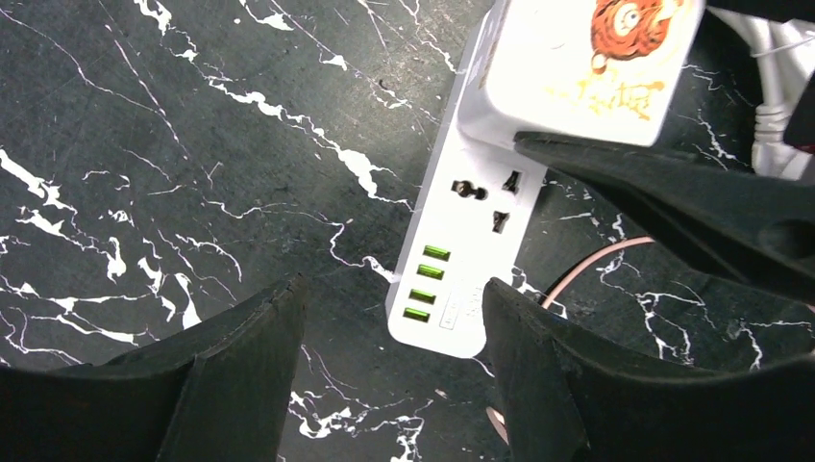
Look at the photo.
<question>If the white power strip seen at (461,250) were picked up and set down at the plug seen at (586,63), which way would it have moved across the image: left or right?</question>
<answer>right</answer>
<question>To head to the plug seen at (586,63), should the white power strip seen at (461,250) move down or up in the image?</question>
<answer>up</answer>
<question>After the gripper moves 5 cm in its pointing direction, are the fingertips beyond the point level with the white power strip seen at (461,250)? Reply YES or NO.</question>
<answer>YES</answer>
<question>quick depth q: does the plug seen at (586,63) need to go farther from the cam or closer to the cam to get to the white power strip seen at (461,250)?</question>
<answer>farther</answer>
